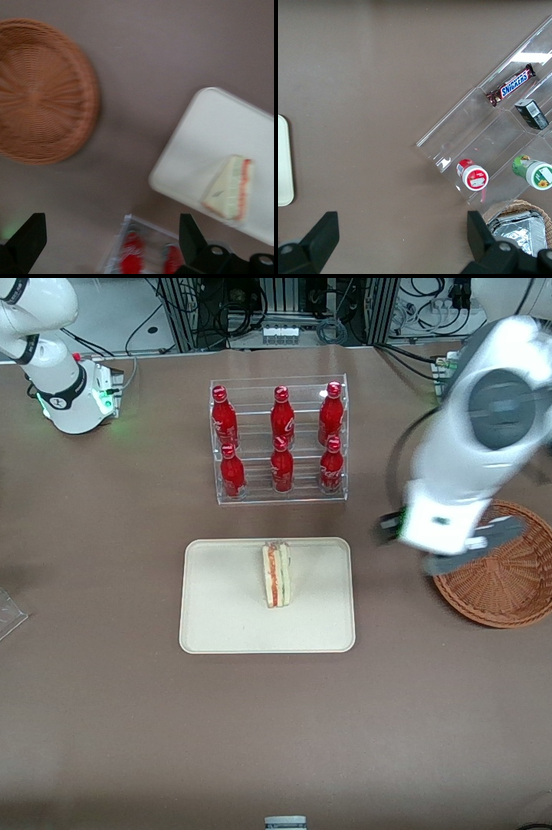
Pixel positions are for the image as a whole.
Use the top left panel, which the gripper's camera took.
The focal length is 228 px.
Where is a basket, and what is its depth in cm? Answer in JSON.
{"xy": [27, 90], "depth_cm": 49.9}
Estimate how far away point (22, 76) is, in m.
0.492
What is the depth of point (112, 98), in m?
0.497
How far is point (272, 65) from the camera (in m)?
0.446
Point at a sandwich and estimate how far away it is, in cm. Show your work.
Position in the image: (229, 187)
Endpoints: (210, 183), (249, 191)
Size in pixels = √((249 - 210)² + (191 - 183)²) = 40 px
Real size ≈ 8.7 cm
Distance = focal length · real size / size in pixels = 228 · 8.7 / 40 = 49.6 cm
